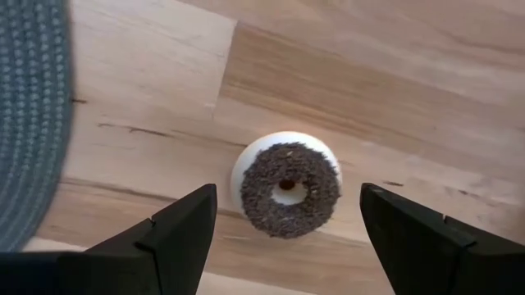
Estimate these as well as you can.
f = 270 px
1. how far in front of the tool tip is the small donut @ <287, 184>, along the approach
0.011 m.
